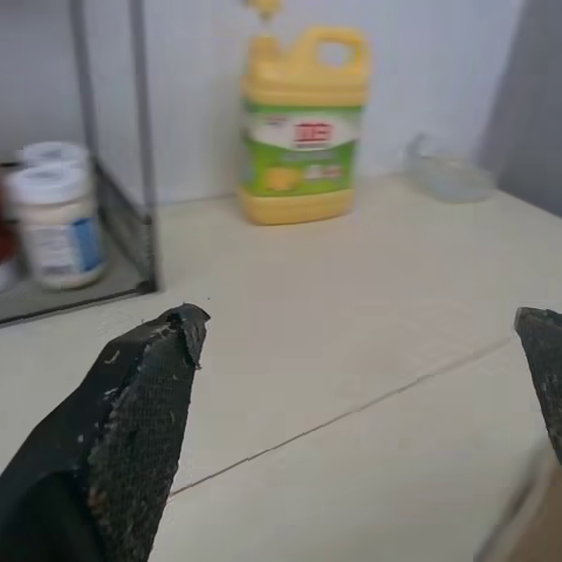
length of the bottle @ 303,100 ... 0.22 m
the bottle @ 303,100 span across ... 0.14 m
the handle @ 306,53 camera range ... 0.51 m
